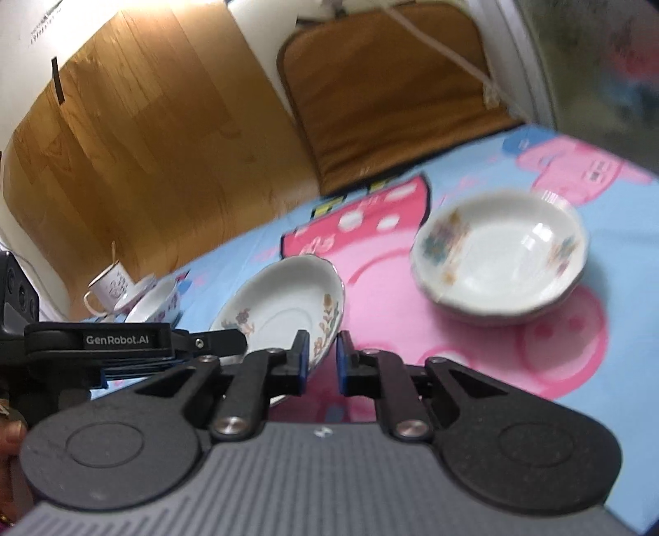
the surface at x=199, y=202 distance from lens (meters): 0.576
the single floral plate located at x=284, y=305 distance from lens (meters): 0.203
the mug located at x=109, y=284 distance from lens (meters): 0.508
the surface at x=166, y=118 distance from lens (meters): 0.482
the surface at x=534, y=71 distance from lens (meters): 0.376
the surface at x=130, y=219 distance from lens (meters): 0.585
